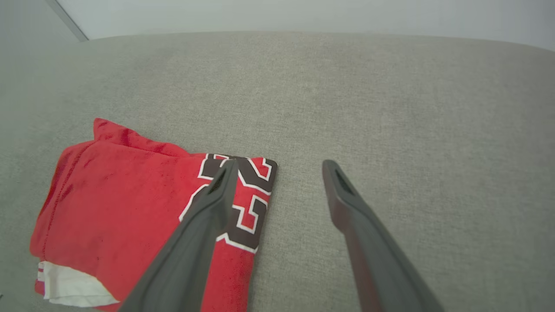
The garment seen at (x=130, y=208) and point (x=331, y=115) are 23 centimetres apart.
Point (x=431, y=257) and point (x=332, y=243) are 8 centimetres apart.
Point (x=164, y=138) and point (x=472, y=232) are 33 centimetres apart.
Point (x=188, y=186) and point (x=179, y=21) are 67 centimetres apart.
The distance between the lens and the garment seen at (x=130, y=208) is 19 centimetres.
